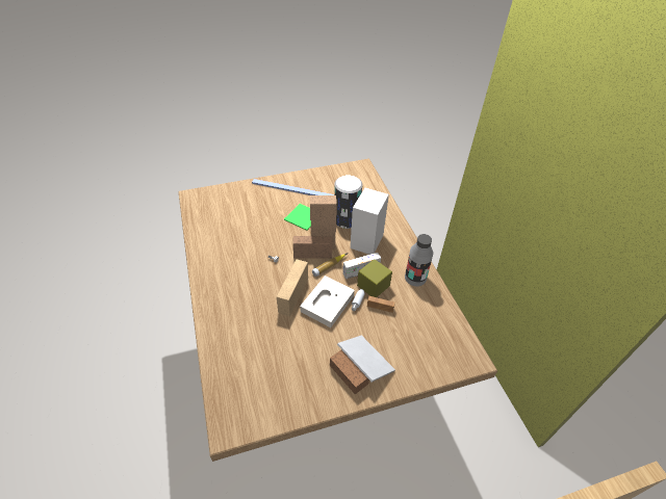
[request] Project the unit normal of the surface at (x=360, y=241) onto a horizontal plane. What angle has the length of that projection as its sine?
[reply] 90 deg
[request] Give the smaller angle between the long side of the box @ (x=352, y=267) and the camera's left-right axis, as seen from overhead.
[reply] 22 deg
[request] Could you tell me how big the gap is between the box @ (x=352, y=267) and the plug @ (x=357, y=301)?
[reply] 1.8 inches
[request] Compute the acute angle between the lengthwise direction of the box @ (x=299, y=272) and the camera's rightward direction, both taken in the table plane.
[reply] 72 deg
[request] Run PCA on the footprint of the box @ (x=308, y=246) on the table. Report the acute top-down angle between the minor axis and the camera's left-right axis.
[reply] 89 deg
